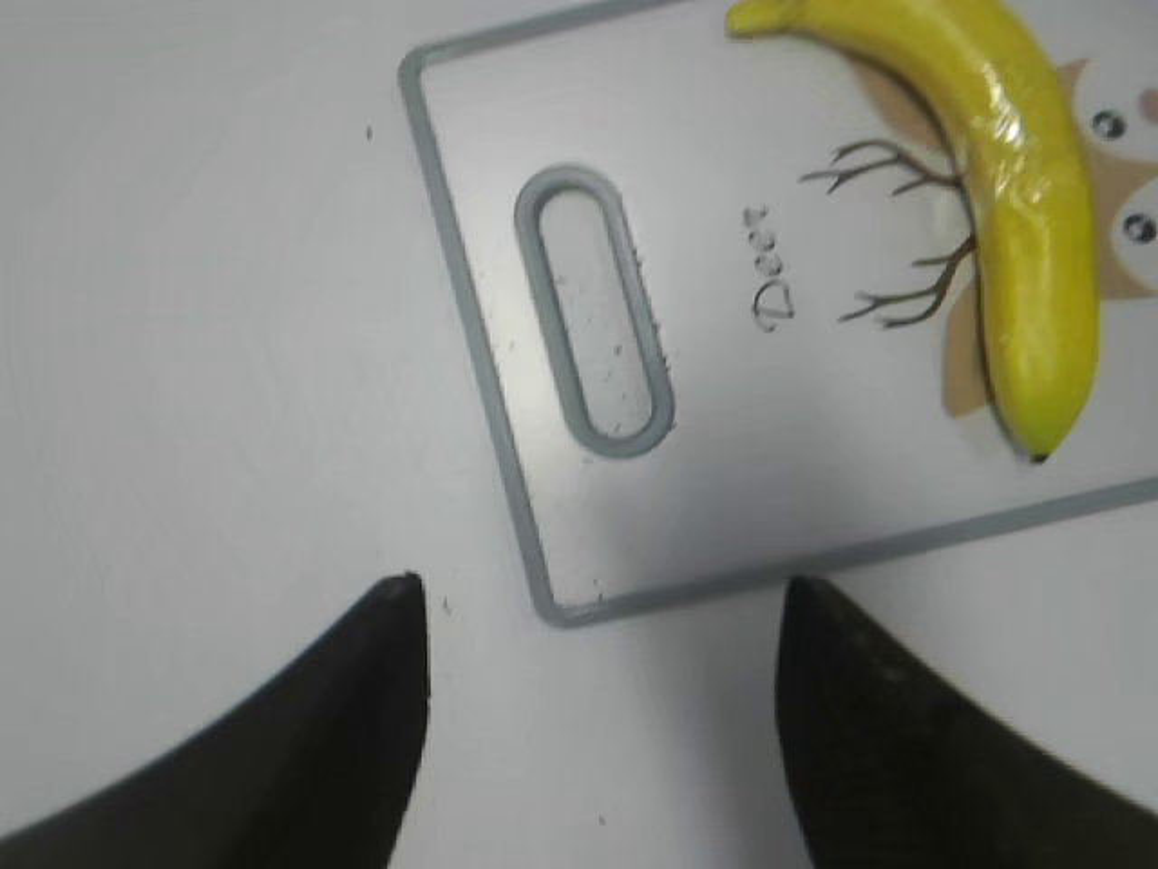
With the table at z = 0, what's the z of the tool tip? 211 millimeters
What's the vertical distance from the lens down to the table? 330 millimeters
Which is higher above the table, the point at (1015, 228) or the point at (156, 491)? the point at (1015, 228)
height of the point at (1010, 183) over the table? 34 millimeters
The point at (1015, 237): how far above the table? 32 millimeters
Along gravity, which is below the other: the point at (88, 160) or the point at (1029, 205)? the point at (88, 160)
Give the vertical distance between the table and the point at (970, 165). 24 millimeters
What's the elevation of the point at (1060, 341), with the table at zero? 33 millimeters
